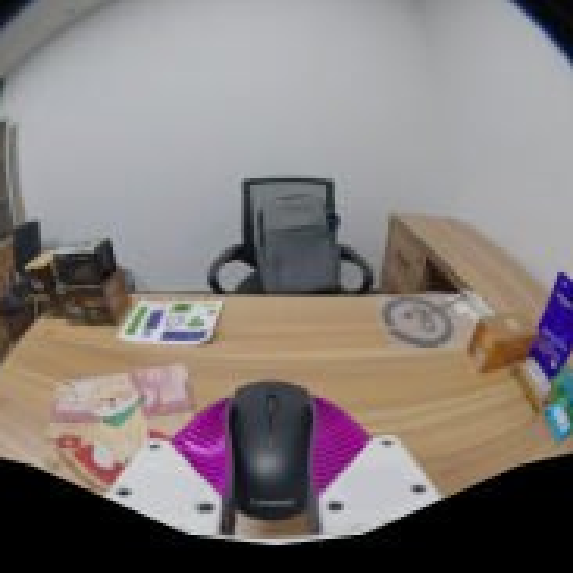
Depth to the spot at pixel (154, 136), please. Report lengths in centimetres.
131.9 cm
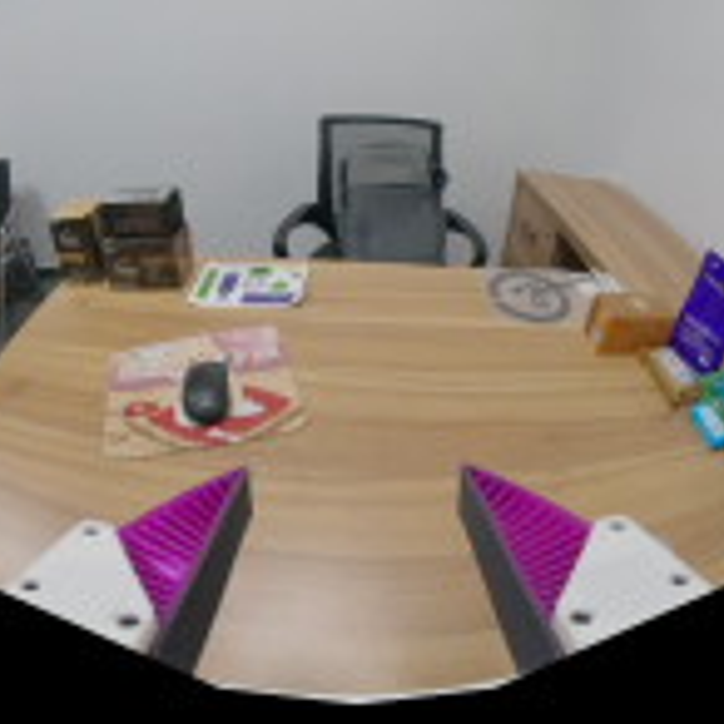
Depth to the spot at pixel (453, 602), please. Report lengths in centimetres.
35.4 cm
